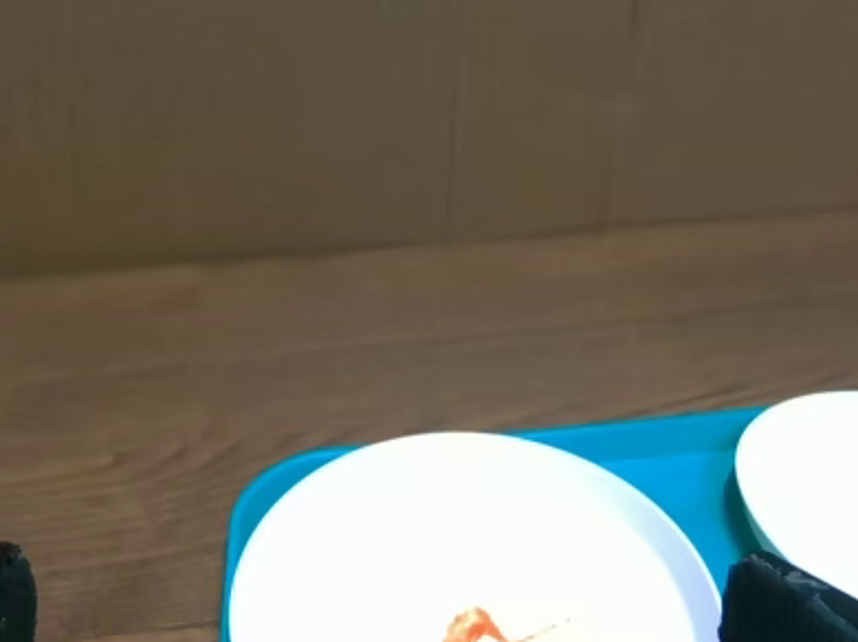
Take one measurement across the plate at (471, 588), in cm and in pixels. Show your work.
Physical span: about 18.6 cm
Edge pixels: (234, 578), (711, 578)
Apparent span = 711 - 234 = 477 px
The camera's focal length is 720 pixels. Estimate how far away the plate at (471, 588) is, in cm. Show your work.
Depth = focal length * physical span / apparent span = 720 * 18.6 / 477 = 28.1 cm
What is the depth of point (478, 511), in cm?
33.4
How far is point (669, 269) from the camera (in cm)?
57.2
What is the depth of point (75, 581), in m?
0.31
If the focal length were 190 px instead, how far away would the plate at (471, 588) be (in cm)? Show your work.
Depth = focal length * physical span / apparent span = 190 * 18.6 / 477 = 7.4 cm
